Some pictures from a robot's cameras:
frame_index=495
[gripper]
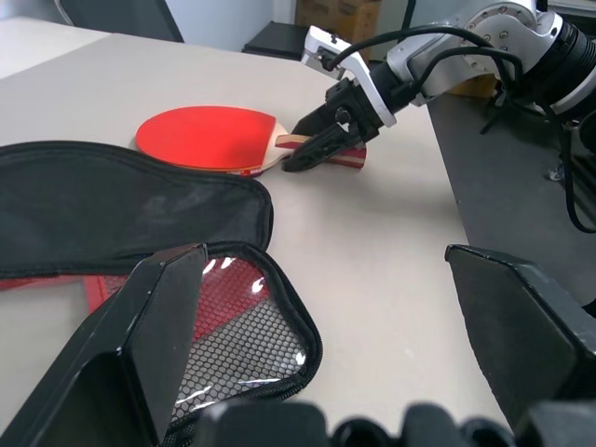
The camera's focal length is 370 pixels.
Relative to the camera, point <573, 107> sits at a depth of 0.297m.
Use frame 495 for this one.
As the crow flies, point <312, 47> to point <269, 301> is 0.239m.
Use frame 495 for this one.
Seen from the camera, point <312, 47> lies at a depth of 0.340m.
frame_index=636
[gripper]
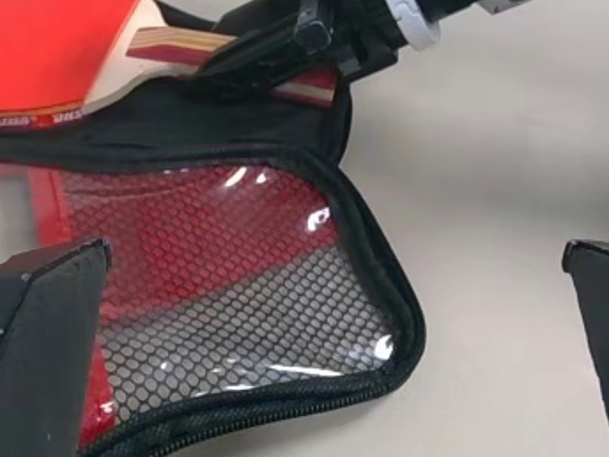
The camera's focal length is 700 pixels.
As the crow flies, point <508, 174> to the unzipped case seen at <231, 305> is 0.155m.
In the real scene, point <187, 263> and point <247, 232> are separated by 0.027m, point to point.
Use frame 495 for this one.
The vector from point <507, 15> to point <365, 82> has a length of 0.116m.
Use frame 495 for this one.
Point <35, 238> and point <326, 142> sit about 0.258m from each other.
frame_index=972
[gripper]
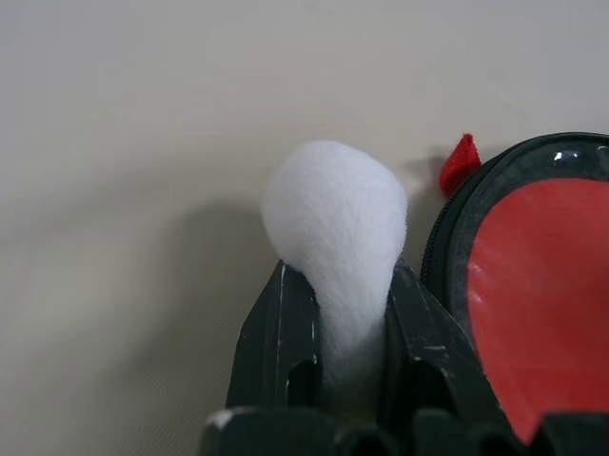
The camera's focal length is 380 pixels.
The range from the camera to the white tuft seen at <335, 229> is 0.068m.
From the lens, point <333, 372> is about 0.065m away.
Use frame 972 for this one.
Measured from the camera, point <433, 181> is 0.152m away.
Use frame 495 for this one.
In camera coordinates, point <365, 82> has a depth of 0.325m.
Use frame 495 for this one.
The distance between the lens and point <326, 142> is 0.359m.
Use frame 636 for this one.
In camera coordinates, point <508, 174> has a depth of 0.323m.
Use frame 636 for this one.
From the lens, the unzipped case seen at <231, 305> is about 0.239m away.
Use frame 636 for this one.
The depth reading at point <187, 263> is 0.249m.
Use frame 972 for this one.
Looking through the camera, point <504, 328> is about 0.110m away.
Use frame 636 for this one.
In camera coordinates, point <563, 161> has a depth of 0.336m.
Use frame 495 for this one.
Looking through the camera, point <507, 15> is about 0.274m away.
